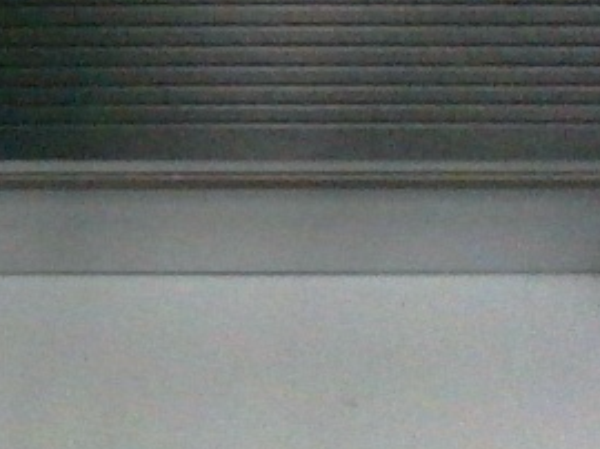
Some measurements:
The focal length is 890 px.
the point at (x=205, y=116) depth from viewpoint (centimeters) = 99.6
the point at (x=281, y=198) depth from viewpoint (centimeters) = 110.8
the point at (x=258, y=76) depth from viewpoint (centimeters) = 98.3
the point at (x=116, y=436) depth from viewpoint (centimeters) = 89.6
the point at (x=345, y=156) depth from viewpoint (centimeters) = 104.0
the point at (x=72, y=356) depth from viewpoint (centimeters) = 99.4
